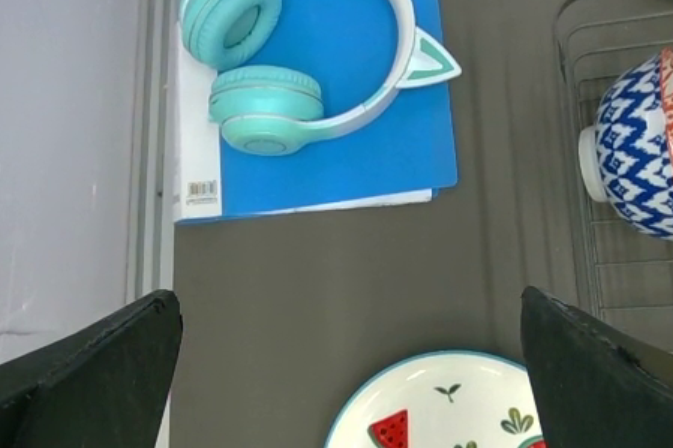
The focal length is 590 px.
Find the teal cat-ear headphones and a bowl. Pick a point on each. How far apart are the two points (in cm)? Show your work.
Teal cat-ear headphones: at (264, 107), depth ~ 43.3 cm
Bowl: at (643, 162), depth ~ 30.9 cm
Difference in the image plane ~ 22.5 cm
Depth difference = 43.3 - 30.9 = 12.4 cm
Distance = sqrt(difference in the image plane**2 + depth difference**2) = sqrt(22.5**2 + 12.4**2) = 25.7 cm
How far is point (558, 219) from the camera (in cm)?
43.3
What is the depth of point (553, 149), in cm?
44.3
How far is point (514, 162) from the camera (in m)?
0.449
